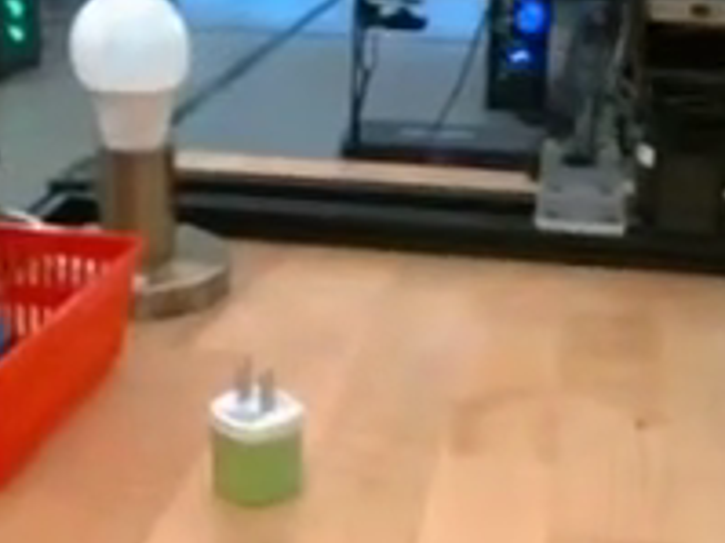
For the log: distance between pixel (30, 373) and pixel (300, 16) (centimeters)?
440.2

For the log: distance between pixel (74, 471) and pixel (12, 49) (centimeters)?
438.4

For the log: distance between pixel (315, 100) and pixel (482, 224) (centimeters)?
327.4

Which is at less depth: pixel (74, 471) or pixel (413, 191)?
pixel (74, 471)

